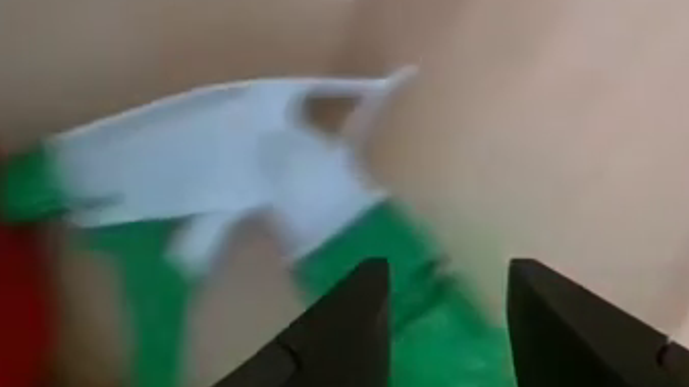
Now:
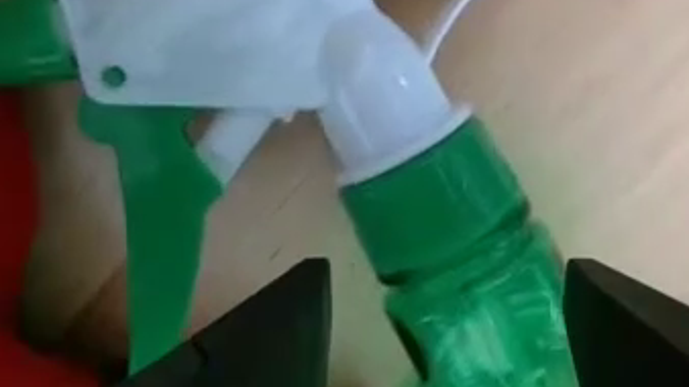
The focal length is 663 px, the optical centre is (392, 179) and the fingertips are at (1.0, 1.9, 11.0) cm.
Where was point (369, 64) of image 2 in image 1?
[291, 163]
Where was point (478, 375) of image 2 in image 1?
out of view
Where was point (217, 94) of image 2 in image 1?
[182, 205]
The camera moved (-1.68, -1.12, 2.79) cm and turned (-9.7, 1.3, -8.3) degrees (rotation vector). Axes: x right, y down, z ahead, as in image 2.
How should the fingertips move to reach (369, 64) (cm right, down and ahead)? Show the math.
In image 1: (291, 163)
Lens distortion: small
With the camera's turn undone = (291, 163) rotated by (9.7, -1.3, 8.3) degrees = (285, 33)
Disparity in x = 285 - 369 = -84 px
Pixels from centre = 285 - 392 = -107 px
Depth = (focal length * move right - pixels from centre * move ahead) / disparity = (663 * (-1.68) - (-107) * 2.79) / (-84) = (-1113.84 - (-298.53)) / (-84) = -815.31 / (-84) = 9.7 cm
Right of the camera = (x - centre x) * depth / focal length = (369 - 392) * 9.7 / 663 = -0.3 cm
Down from the camera = (y - centre y) * depth / focal length = (64 - 179) * 9.7 / 663 = -1.7 cm
Offset = (right, down, depth) - fingertips = (-0.3, -1.7, 9.7) - (1.0, 1.9, 11.0) = (-1.3, -3.6, -1.3) cm
If I closed now, would that point be between the fingertips? no
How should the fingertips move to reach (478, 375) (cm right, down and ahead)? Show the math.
In image 1: out of view, so can't triangulate
Estimated depth ≈ 10.9 cm
Right of the camera = (x - centre x) * depth / focal length = (478 - 392) * 10.9 / 663 = 1.4 cm
Down from the camera = (y - centre y) * depth / focal length = (375 - 179) * 10.9 / 663 = 3.2 cm
Offset = (right, down, depth) - fingertips = (1.4, 3.2, 10.9) - (1.0, 1.9, 11.0) = (0.4, 1.3, -0.1) cm
If I closed now, would that point be between the fingertips? maybe
